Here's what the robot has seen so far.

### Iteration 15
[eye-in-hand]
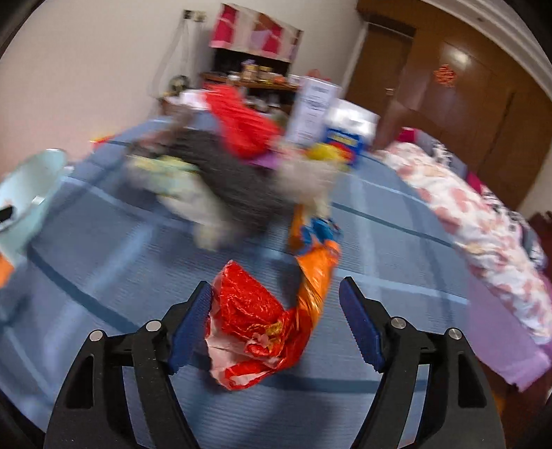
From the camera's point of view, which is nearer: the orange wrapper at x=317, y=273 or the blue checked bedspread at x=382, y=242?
The orange wrapper.
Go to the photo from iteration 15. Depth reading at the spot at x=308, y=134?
Approximately 35.8 cm.

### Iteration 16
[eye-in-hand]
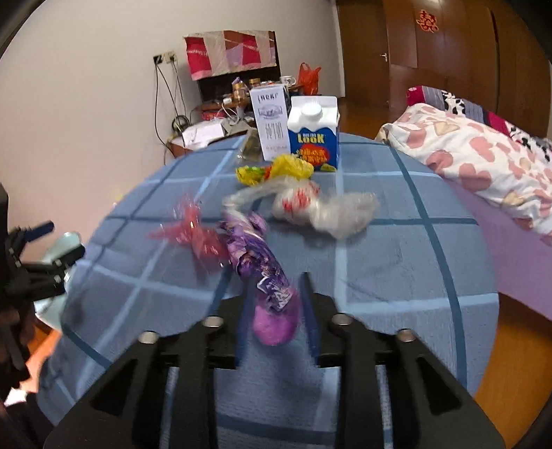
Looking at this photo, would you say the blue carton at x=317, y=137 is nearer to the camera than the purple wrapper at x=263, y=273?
No.
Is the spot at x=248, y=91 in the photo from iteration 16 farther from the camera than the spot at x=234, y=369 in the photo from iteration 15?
Yes.
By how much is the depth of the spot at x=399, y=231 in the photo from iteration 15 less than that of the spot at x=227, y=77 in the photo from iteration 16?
107.8 cm.
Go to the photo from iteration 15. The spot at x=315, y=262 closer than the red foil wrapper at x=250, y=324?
No.
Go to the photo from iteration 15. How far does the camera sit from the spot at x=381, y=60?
Approximately 255.4 cm.
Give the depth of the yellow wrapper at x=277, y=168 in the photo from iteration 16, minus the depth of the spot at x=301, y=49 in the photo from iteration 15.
-162.1 cm.
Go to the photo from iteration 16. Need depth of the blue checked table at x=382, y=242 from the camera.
Approximately 19.9 cm.
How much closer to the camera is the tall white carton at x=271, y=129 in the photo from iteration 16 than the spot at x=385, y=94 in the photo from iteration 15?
248.8 cm.
